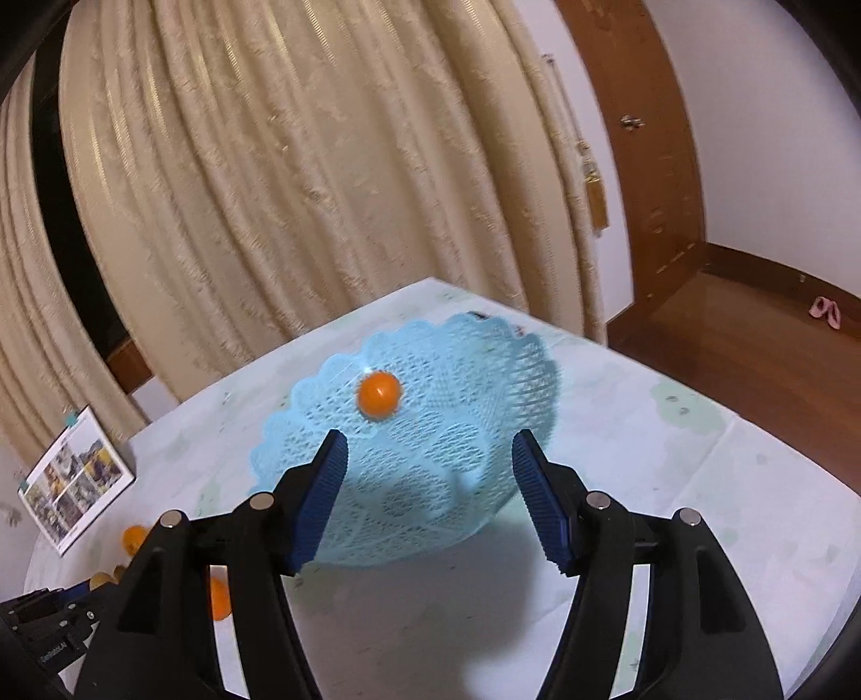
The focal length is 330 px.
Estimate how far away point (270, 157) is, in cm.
56.8
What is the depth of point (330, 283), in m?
0.721
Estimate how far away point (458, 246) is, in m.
0.783
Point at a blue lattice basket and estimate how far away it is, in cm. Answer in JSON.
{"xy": [429, 472], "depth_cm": 21.6}
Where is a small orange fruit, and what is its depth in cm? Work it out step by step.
Position in the image: (378, 397)
Endpoints: (371, 418), (386, 372)
Size in pixels = sqrt((386 - 371)^2 + (418 - 372)^2) = 48 px
Real size: about 4.0 cm
Distance = focal length * real size / size in pixels = 330 * 4.0 / 48 = 27.5 cm
